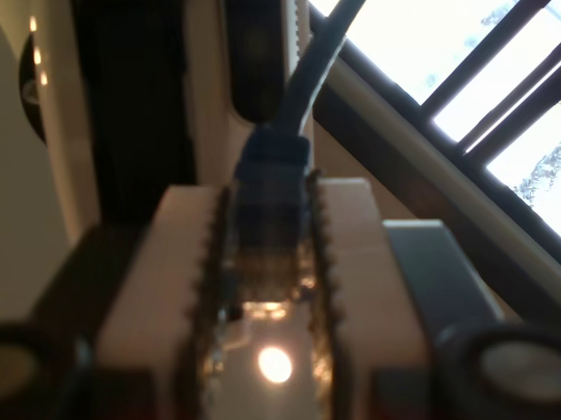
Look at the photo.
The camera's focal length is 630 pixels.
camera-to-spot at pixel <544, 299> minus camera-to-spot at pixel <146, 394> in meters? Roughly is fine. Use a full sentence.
The additional distance from the camera to the spot at pixel <544, 299>, beyond the spot at pixel <146, 394>, is 2.4 metres.
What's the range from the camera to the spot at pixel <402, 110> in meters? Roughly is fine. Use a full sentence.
The camera is separated from the spot at pixel <402, 110> by 2.6 metres.
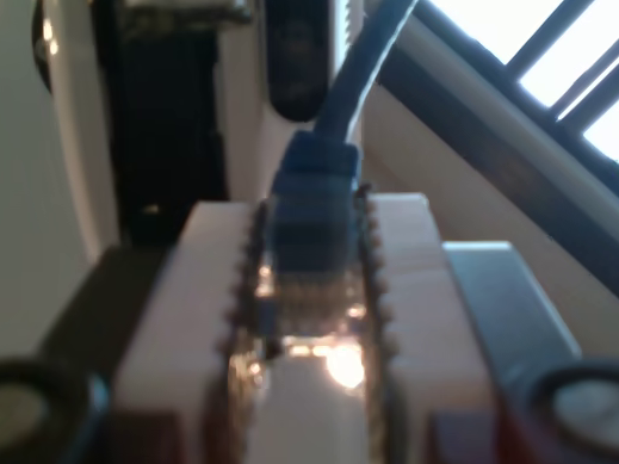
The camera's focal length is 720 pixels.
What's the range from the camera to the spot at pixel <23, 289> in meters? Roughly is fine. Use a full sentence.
The camera is separated from the spot at pixel <23, 289> by 2.6 metres.
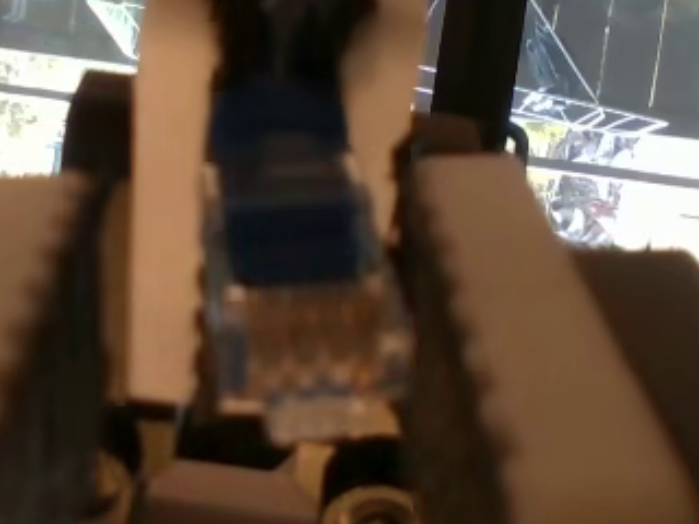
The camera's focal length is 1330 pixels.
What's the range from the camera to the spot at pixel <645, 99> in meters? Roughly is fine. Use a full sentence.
The camera is separated from the spot at pixel <645, 99> by 3.3 metres.
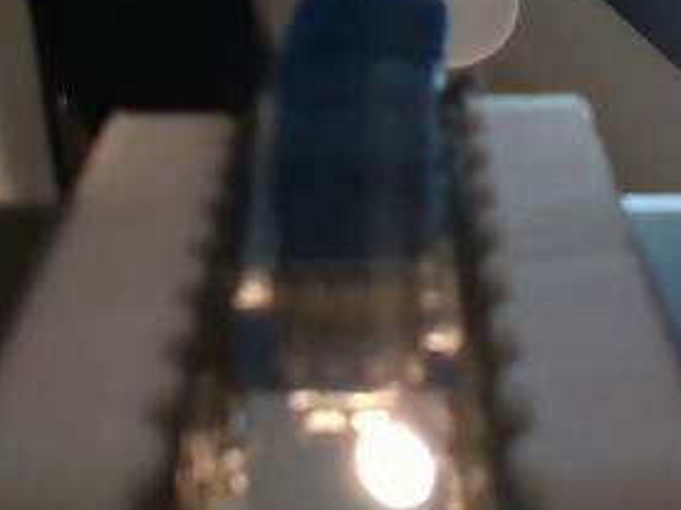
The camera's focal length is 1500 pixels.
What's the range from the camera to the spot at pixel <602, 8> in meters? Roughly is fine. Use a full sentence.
The camera is separated from the spot at pixel <602, 8> by 2.5 metres.
